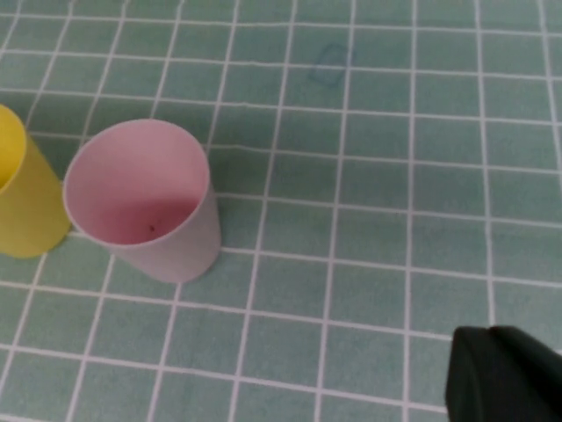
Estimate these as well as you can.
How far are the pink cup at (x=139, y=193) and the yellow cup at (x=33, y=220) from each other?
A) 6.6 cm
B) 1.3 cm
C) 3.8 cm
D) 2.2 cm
A

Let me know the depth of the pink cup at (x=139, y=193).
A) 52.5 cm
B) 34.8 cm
B

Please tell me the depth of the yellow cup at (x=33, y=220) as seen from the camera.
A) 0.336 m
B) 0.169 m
A

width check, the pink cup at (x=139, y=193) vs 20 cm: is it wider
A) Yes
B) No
B

